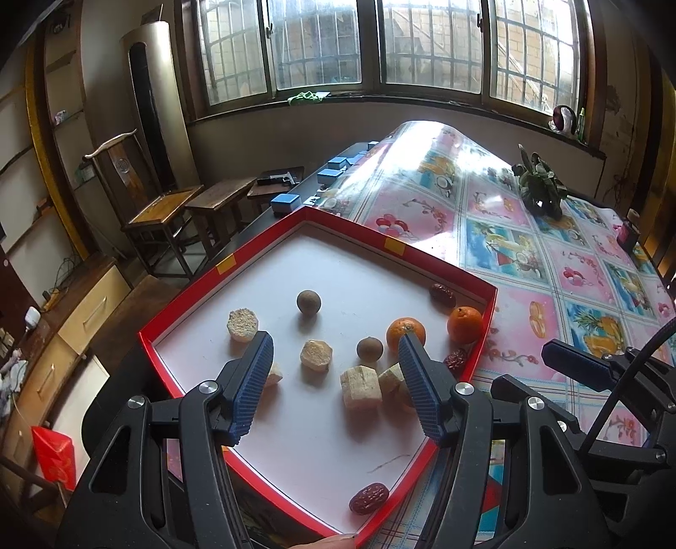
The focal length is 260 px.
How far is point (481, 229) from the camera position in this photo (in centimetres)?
35.8

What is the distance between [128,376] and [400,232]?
38.4cm

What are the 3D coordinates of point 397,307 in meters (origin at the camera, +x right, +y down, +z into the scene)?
(0.061, 0.031, 0.250)

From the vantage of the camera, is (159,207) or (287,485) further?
(159,207)

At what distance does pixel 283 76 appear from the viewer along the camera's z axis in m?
1.30

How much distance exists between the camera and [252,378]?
0.289ft

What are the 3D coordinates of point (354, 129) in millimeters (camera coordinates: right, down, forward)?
(102, -784, 1229)

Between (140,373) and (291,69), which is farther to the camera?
(291,69)

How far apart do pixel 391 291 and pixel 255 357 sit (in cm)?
19.0

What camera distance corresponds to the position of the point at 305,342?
0.733ft

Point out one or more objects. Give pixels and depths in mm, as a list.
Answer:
- dark leafy ornament [541,190]: 381 mm
- red-rimmed tray [190,296]: 243 mm
- wooden chair [156,211]: 1166 mm

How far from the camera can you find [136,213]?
1.19 m

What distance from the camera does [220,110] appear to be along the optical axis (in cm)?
148.0

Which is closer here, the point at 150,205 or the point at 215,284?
the point at 215,284

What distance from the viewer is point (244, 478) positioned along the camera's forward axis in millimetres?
121

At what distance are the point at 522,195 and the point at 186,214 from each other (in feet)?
4.78

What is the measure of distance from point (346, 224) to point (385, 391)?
7.96 inches

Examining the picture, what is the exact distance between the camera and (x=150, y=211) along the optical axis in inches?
47.12
